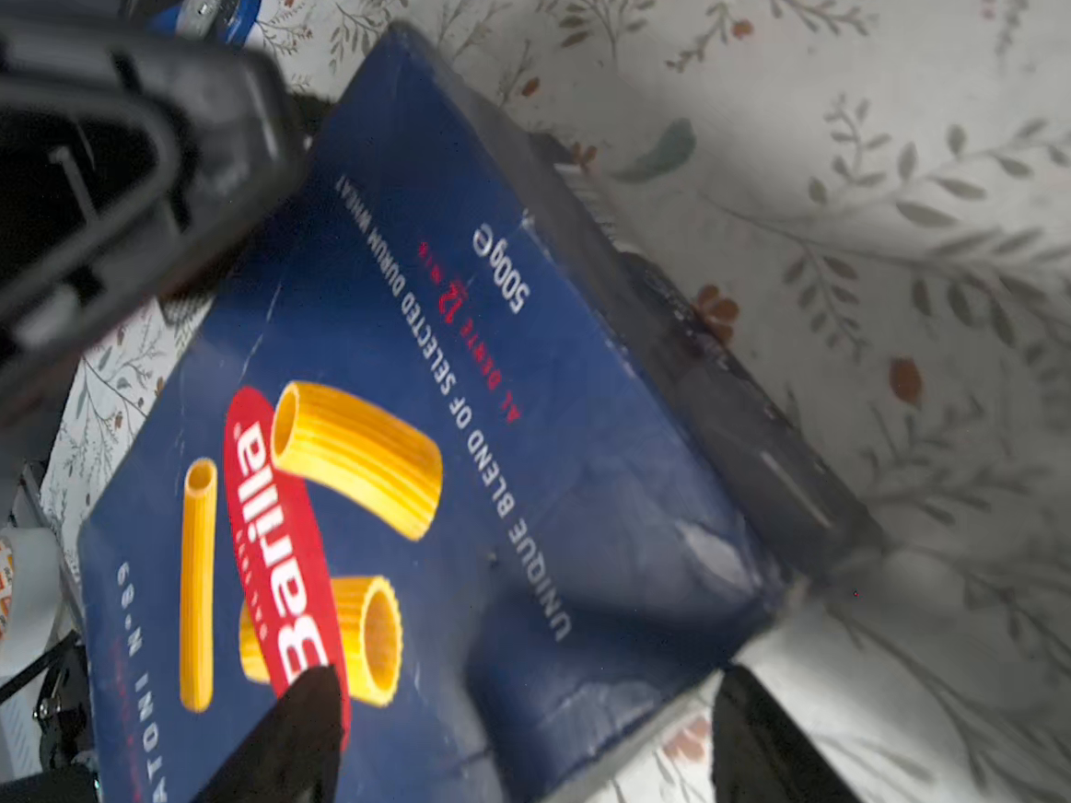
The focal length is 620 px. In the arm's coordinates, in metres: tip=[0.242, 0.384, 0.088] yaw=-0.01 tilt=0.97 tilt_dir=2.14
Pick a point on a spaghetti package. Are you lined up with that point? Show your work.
Spaghetti package: pixel (461, 481)
Spot straight below the gripper: (530, 697)
Gap right in the picture ≈ -0.012 m
Gap up in the picture ≈ 0.032 m
Picture right, in the arm's axes = (cos(yaw), sin(yaw)) = (cos(-0.01), sin(-0.01)) = (1.000, -0.010)
Picture up, in the arm's axes = (-sin(yaw), cos(yaw)) = (0.010, 1.000)
Move = gap right × picture right + gap up × picture up = -0.012 × (1.000, -0.010) + 0.032 × (0.010, 1.000) = (-0.012, 0.032) m
New position = tip + move = (0.242, 0.384) + (-0.012, 0.032) = (0.230, 0.416) m
Distance to move = √((-0.012)² + 0.032²) = 0.034 m
Lined up (within 0.02 m)? 0.034 ≥ 0.02, so no
